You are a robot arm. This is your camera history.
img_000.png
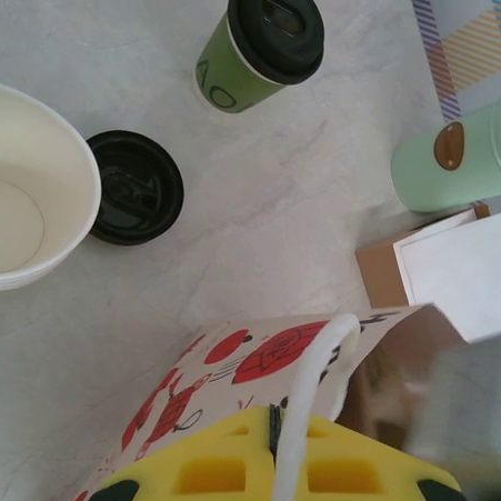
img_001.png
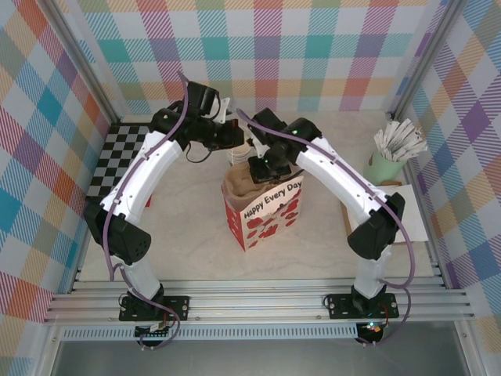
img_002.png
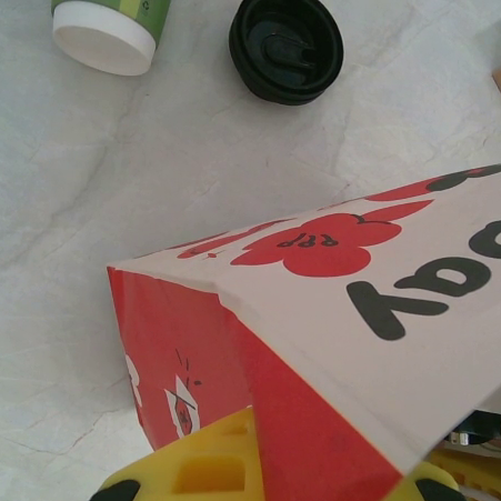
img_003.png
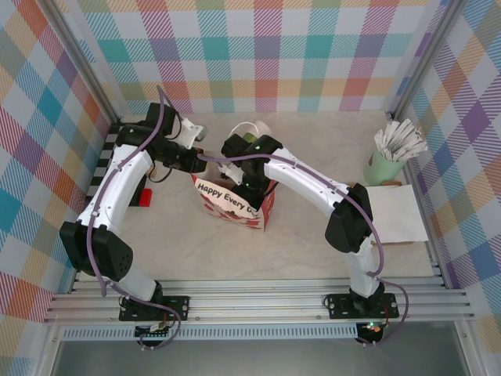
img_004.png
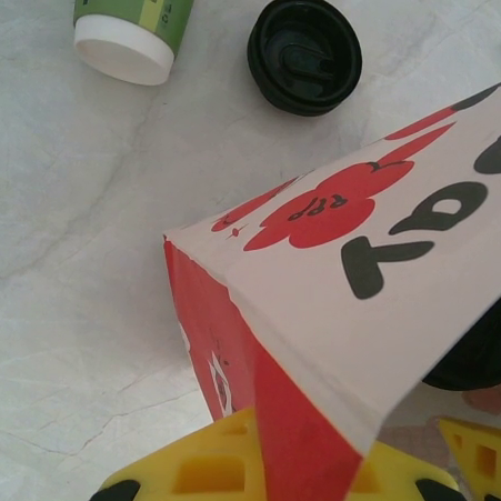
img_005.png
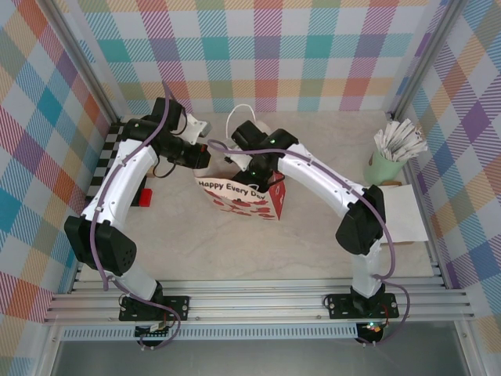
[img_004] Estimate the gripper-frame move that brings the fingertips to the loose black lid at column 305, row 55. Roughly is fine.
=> Head 1 in right, 3 in up and 13 in forward.
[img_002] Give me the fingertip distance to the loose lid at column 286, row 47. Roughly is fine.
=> Something like 13 in.
